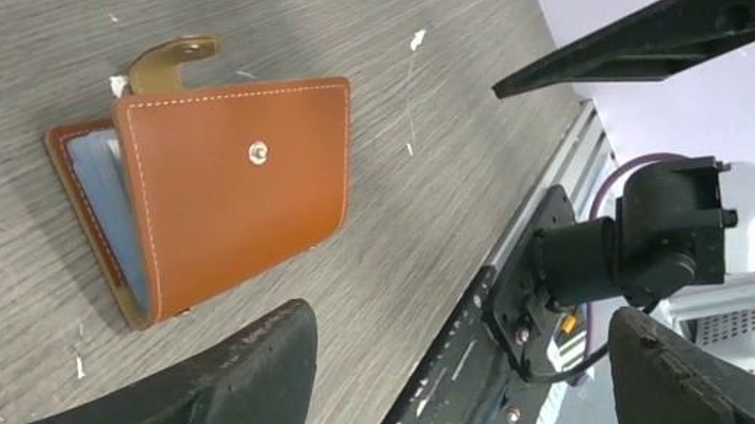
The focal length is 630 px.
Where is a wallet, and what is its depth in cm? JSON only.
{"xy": [202, 177], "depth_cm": 21.6}
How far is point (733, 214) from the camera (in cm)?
40.1
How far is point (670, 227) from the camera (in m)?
0.41
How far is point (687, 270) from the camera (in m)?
0.41
